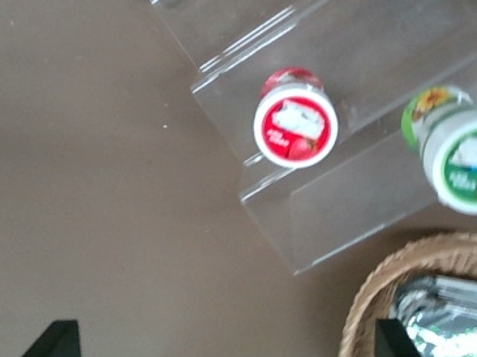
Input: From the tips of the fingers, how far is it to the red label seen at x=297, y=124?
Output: 0.188 m
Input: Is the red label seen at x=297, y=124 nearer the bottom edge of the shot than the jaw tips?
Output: no
